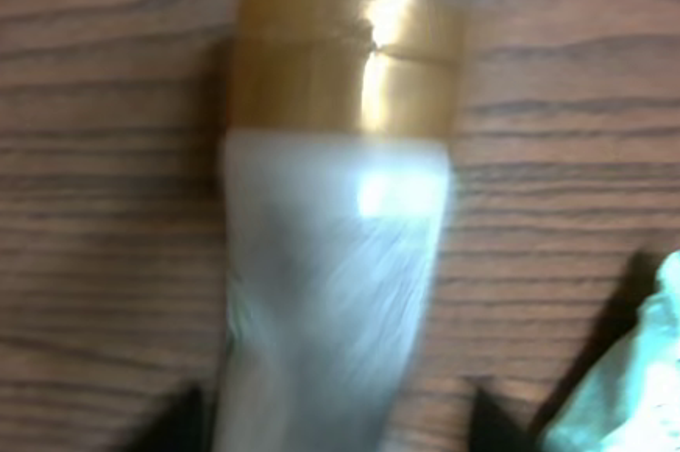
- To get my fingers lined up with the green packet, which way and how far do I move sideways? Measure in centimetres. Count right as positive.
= +9.4
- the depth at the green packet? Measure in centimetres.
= 13.4
